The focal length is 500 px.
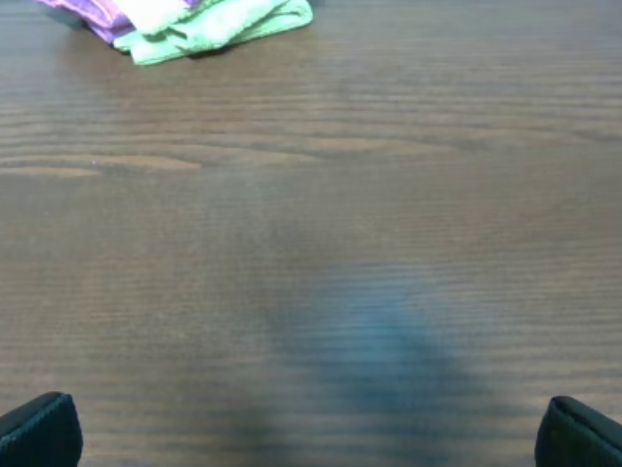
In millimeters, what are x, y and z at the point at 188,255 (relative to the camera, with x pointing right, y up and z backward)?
(-66, -12, -267)

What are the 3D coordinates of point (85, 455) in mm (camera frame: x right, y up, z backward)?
(-93, -91, -201)

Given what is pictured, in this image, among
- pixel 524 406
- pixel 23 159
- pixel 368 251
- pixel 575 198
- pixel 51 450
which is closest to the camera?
pixel 51 450

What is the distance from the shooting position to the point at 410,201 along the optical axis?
29.1 cm

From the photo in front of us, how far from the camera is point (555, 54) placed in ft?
1.274

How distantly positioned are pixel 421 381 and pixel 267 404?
0.069 m

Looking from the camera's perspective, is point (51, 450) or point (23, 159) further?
point (23, 159)

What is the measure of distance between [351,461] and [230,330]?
0.081 metres

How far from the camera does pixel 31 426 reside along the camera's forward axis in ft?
0.261

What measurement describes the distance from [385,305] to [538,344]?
7.2cm

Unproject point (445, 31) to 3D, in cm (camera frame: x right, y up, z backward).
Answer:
(10.9, 16.4, -41.0)

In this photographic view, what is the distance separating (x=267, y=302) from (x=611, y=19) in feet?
1.272

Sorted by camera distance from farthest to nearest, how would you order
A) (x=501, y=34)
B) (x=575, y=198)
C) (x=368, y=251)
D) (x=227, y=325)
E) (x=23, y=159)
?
1. (x=501, y=34)
2. (x=23, y=159)
3. (x=575, y=198)
4. (x=368, y=251)
5. (x=227, y=325)

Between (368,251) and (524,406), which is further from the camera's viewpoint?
(368,251)

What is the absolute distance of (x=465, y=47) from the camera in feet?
1.300

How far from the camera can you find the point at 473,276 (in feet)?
0.843

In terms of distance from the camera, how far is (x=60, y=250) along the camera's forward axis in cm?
26.9

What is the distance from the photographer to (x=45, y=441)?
84 mm

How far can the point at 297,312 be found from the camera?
24.4 centimetres

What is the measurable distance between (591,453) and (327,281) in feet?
0.597

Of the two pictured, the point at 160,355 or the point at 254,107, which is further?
the point at 254,107

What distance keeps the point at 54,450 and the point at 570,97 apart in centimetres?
37.4

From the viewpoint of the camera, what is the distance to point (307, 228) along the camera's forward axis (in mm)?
277
